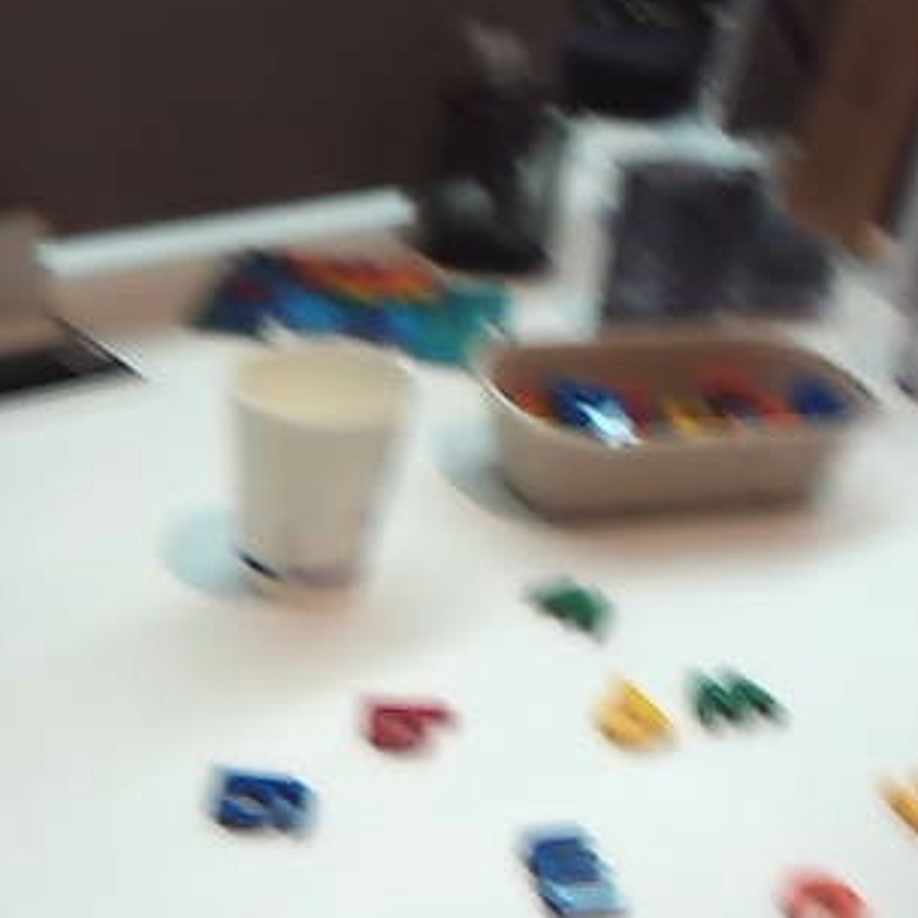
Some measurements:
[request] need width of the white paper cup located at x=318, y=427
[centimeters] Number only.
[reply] 5.5
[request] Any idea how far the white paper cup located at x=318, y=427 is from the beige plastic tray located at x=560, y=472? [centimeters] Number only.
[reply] 14.8
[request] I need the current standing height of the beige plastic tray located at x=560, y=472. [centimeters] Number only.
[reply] 4.1
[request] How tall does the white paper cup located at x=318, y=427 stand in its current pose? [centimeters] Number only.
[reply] 8.3
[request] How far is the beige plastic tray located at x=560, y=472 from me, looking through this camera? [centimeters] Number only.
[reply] 58.8
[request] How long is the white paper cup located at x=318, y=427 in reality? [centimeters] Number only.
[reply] 9.5
